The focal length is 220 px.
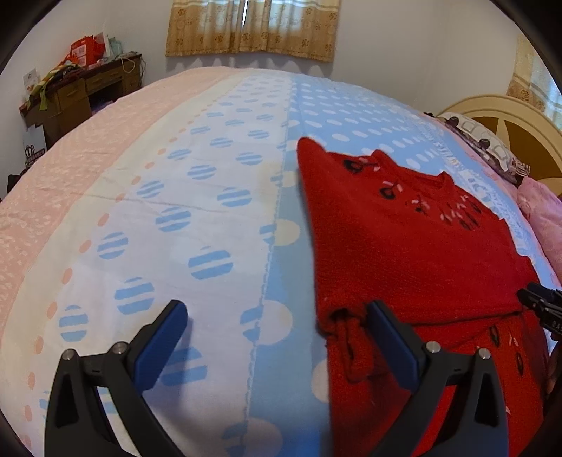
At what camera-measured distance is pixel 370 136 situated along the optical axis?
33.5 centimetres

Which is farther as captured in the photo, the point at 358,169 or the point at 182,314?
the point at 358,169

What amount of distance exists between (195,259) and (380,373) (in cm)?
13.5

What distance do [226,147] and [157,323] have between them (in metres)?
0.220

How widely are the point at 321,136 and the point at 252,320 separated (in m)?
0.280

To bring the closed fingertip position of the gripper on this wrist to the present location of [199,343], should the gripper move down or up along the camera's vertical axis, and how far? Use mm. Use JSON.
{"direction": "down", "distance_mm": 21}

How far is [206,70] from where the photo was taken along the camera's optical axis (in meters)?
0.752

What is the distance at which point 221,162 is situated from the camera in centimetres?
21.9

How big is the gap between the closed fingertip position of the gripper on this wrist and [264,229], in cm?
5.6

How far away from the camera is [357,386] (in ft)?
0.288

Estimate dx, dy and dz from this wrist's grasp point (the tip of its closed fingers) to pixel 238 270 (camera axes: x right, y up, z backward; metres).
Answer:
(-0.023, 0.016, -0.008)

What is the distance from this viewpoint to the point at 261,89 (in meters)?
0.464

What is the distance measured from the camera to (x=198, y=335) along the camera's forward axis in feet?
0.348

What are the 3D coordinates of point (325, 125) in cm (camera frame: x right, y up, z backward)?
(9.0, 20.2, -33.3)

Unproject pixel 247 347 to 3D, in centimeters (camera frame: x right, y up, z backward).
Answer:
(-1.5, -5.8, -10.6)

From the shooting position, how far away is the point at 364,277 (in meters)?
0.111

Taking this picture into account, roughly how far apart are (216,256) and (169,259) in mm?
34

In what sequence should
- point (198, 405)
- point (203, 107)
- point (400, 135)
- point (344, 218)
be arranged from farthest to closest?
point (400, 135) > point (203, 107) > point (344, 218) > point (198, 405)

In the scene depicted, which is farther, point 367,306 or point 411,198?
point 411,198

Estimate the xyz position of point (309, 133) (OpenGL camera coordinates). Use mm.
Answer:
(53, 163, -295)

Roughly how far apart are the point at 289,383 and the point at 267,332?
1.27 inches

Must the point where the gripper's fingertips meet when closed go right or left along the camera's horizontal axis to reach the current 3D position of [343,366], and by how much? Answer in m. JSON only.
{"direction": "right", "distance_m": 0.036}

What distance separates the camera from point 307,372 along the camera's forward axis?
99mm

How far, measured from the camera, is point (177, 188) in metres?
0.185

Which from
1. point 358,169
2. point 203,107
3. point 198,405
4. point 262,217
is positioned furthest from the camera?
point 203,107

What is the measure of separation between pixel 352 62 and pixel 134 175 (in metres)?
2.063
